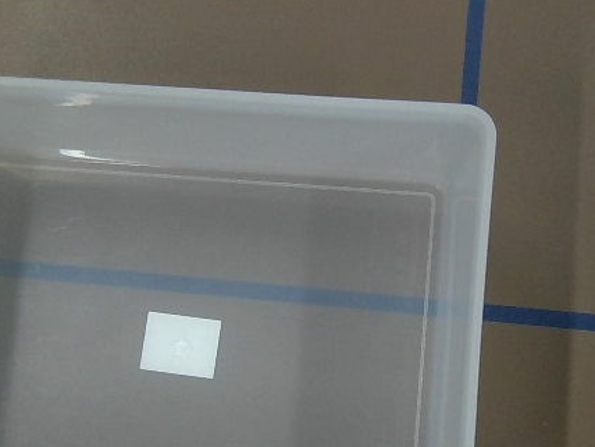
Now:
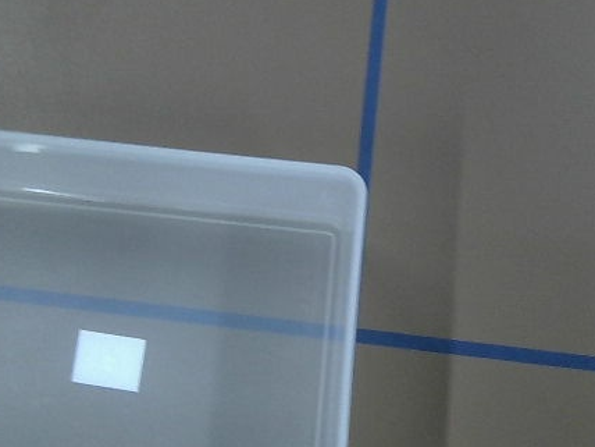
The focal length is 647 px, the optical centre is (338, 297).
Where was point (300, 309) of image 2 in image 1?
[395, 283]
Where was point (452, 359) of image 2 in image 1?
[572, 336]
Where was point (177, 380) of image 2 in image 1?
[257, 366]
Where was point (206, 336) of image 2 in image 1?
[289, 315]
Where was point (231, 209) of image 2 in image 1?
[313, 172]
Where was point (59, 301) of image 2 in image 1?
[124, 279]
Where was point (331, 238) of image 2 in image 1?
[432, 201]
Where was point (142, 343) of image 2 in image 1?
[217, 324]
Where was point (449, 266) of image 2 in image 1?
[565, 230]
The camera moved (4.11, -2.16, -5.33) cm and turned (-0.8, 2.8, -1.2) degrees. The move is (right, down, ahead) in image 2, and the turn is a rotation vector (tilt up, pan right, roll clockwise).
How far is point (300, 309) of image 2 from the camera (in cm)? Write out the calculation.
Same point in image 1: (395, 283)
Lens distortion: small
With the camera's turn undone = (395, 283) rotated by (0.8, -2.8, 1.2) degrees = (364, 275)
Parallax in x = 364 - 300 = 64 px
Pixels from centre = 364 - 338 = 26 px
Depth = (focal length × move right - pixels from centre × move ahead) / parallax = (647 × 4.11 - 26 × (-5.33)) / 64 = (2659.17 - (-138.58)) / 64 = 2797.75 / 64 = 43.7 cm
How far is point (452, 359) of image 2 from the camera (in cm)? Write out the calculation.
Same point in image 1: (572, 336)
Lens distortion: small
With the camera's turn undone = (572, 336) rotated by (0.8, -2.8, 1.2) degrees = (536, 331)
Parallax in x = 536 - 452 = 84 px
Pixels from centre = 536 - 338 = 198 px
Depth = (focal length × move right - pixels from centre × move ahead) / parallax = (647 × 4.11 - 198 × (-5.33)) / 84 = (2659.17 - (-1055.34)) / 84 = 3714.51 / 84 = 44.2 cm
